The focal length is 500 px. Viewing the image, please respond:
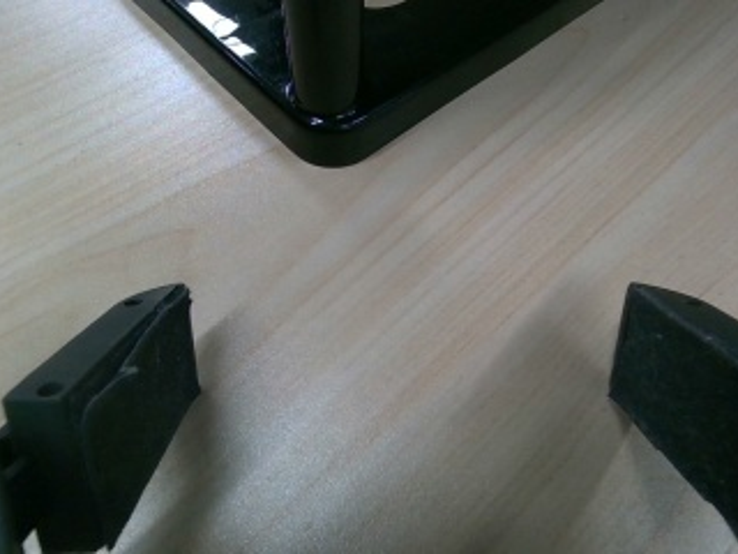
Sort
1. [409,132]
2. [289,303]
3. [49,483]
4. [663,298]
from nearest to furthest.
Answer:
[49,483] < [663,298] < [289,303] < [409,132]

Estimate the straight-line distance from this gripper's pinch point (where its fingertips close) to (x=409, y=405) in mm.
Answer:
22

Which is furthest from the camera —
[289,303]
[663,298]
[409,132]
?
[409,132]

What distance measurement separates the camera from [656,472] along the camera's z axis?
0.097m

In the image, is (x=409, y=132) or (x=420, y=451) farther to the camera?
(x=409, y=132)

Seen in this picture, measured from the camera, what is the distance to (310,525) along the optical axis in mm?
91

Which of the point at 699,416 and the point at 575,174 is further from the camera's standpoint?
the point at 575,174

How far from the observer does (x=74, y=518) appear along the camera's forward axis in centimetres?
6.1

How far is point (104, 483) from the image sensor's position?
0.205 ft

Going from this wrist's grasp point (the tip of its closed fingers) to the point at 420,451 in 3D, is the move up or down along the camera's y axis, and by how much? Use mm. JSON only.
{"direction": "down", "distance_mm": 26}

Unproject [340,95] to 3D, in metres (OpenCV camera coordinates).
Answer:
(-0.007, -0.042, 0.116)

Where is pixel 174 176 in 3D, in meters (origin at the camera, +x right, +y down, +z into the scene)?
(-0.049, -0.025, 0.125)

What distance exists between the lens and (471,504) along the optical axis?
0.093m

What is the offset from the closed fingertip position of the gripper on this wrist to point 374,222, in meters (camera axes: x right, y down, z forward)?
(-0.005, -0.021, 0.007)

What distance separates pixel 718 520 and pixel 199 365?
0.104m

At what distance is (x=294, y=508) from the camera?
92 millimetres

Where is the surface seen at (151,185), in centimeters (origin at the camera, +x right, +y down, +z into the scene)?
(-5.5, -2.3, 12.4)

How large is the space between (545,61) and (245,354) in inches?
4.73

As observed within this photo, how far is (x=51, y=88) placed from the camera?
0.138 meters

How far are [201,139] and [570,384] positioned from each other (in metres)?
0.107

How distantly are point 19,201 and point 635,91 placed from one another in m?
0.168

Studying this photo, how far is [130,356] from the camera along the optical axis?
2.72 inches

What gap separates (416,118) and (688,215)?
72 millimetres

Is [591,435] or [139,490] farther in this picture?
[591,435]

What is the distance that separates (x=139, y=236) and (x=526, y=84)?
4.43 inches

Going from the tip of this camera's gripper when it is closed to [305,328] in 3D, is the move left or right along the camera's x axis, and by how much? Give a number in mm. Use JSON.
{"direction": "left", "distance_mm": 20}

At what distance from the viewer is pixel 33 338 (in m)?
0.106
